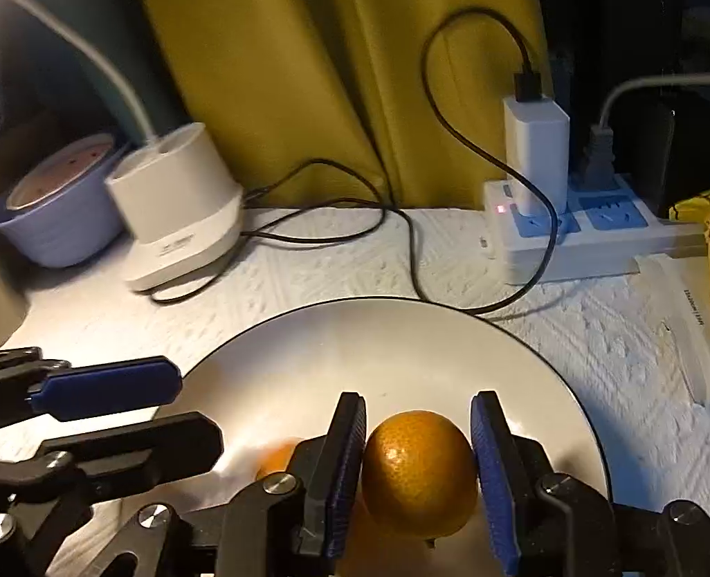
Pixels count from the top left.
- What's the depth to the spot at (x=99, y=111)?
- 35.9 cm
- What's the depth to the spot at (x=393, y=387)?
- 17.6 cm
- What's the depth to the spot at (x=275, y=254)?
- 28.5 cm
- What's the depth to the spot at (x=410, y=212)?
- 28.8 cm
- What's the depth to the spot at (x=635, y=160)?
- 19.6 cm
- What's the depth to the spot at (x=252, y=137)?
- 29.6 cm
